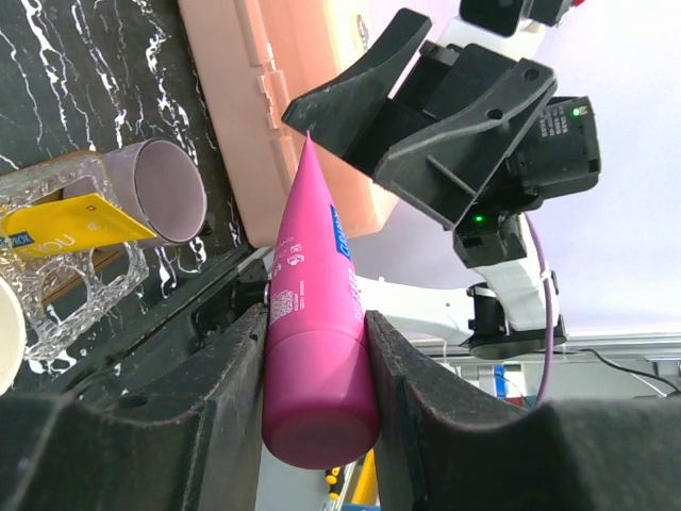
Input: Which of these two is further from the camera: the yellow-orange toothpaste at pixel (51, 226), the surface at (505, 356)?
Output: surface at (505, 356)
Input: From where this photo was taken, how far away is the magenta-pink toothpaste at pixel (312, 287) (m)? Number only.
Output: 0.130
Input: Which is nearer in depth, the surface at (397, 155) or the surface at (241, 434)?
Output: surface at (241, 434)
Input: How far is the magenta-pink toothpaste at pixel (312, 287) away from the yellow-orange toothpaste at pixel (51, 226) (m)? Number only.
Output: 0.184
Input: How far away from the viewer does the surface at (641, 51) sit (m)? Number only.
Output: 0.654
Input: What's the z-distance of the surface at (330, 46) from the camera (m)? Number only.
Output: 0.555
